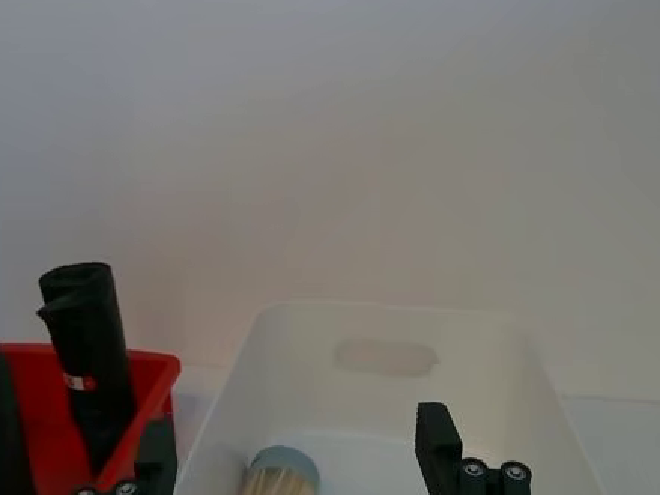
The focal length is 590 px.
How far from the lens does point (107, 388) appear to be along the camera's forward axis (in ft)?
1.30

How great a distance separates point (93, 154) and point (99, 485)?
0.29m

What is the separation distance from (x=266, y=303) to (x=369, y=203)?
0.441 ft

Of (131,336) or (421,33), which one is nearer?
(421,33)

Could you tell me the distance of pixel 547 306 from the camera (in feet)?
1.70

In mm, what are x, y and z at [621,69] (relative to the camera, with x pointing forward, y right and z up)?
(441, 209, 128)

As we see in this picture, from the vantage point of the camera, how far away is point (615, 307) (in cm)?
51.1

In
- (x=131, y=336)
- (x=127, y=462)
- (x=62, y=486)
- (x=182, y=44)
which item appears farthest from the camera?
(x=131, y=336)

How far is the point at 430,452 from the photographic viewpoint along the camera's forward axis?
6.02 inches

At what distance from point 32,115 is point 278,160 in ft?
0.73

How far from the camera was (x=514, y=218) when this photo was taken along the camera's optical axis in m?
0.49

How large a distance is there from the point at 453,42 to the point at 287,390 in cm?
29.1

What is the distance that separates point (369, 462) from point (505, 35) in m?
0.33

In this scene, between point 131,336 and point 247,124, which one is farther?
point 131,336

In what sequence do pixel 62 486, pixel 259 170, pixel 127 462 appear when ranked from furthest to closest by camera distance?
pixel 259 170 > pixel 62 486 > pixel 127 462

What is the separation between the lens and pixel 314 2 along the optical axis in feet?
1.45

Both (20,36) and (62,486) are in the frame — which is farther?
(20,36)

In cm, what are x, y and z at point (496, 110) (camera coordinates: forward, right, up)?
(46.0, 12.6, 10.4)

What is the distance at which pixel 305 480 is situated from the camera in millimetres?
385

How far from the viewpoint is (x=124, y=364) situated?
0.41 metres

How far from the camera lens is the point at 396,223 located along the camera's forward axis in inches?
19.80

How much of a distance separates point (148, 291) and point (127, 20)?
0.798 feet

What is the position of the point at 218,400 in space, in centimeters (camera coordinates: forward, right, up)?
(33.7, -6.4, -8.8)
